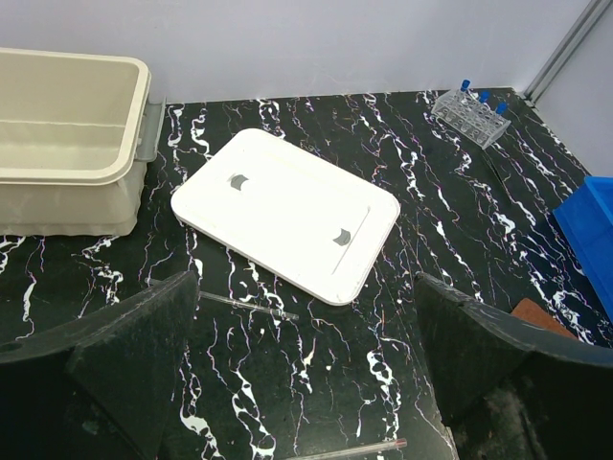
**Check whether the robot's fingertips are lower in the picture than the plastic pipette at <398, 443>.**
No.

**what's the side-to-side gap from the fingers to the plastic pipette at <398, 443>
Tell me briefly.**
Maybe 4.0 inches right.

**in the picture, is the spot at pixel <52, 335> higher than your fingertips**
No.

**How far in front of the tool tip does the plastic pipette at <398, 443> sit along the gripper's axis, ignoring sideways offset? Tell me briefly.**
0.3 inches from the fingertips.

